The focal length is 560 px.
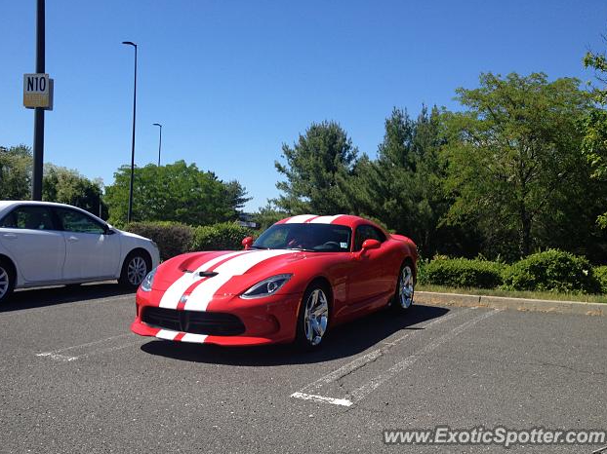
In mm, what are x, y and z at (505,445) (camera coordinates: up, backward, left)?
(-1248, -3201, -1148)

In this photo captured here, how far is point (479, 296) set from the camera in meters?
8.67

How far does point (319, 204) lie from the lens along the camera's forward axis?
35594mm

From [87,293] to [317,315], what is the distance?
17.1ft

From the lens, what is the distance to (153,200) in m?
50.7

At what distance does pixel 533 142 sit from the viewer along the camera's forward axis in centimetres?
2170

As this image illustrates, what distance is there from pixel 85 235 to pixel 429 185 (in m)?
21.6

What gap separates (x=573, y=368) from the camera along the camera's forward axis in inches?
193

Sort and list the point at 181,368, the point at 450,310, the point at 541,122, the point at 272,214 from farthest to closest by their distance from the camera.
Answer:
1. the point at 272,214
2. the point at 541,122
3. the point at 450,310
4. the point at 181,368

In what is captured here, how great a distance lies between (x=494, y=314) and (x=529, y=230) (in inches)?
662

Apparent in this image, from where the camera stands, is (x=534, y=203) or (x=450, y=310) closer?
(x=450, y=310)

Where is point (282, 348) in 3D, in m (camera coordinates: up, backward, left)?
(-1.18, -5.47, 0.20)

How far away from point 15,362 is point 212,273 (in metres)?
1.83

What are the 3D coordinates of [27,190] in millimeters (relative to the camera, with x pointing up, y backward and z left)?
(4187, -64743, 31563)

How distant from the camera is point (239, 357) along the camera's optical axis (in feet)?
16.7

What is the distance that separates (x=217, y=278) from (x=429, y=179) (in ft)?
76.8

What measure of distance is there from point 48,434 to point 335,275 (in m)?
3.10

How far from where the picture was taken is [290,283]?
16.7 ft

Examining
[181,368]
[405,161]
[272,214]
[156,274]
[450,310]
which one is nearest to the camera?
[181,368]

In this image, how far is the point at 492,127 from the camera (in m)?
22.4

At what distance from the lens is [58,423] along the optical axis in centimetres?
345

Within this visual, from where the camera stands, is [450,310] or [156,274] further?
[450,310]

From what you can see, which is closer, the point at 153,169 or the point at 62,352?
the point at 62,352
